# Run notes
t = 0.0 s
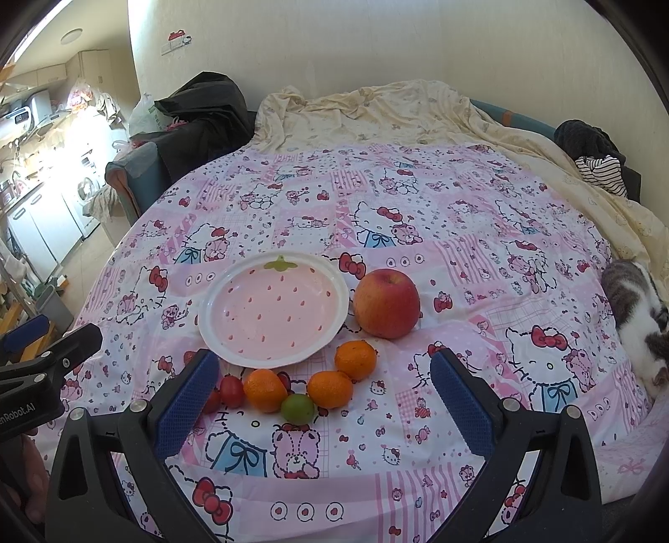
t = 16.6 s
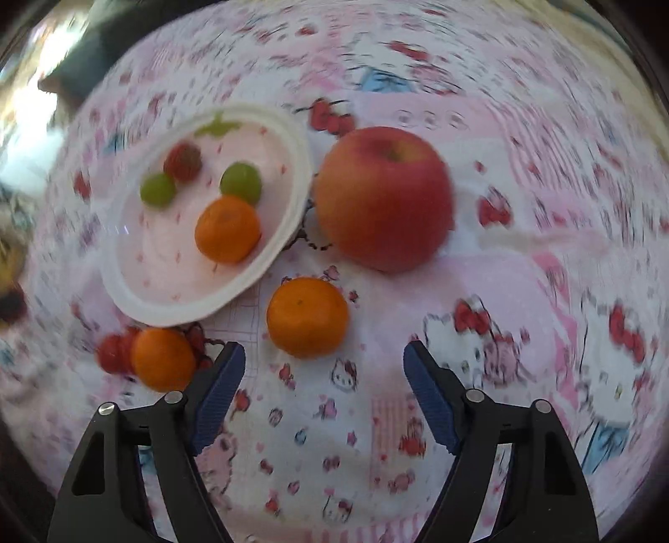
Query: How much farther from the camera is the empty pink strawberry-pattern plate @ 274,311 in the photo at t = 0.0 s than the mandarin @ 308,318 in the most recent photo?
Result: 22.3 cm
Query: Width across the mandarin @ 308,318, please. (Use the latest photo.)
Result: about 4.3 cm
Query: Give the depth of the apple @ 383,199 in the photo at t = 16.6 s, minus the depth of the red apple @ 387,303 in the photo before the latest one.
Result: -16.3 cm
